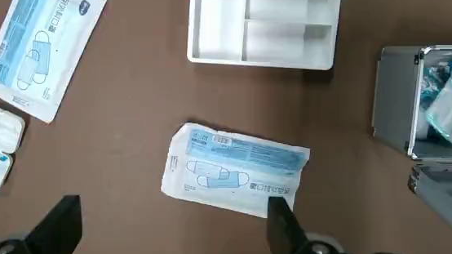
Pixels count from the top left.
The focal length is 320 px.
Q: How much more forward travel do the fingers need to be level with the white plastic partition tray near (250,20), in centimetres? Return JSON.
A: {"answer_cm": 39.5}
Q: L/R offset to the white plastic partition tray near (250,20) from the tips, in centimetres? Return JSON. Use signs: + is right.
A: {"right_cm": 9.8}
